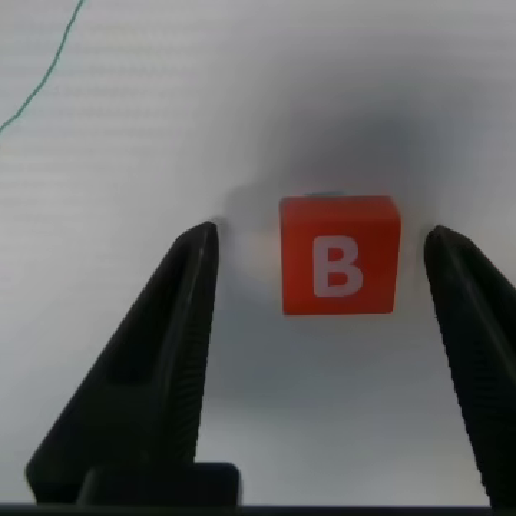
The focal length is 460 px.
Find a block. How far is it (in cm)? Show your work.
Position in the image: (338, 230)
Edges: (340, 197), (340, 314)
Size in the image = 314 - 197 = 117 px
Physical size: about 3.1 cm
Depth = focal length * physical size / size in the image = 460 * 3.1 / 117 = 12.2 cm
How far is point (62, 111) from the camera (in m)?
0.12
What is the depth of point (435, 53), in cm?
11.1
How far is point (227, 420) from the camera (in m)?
0.16
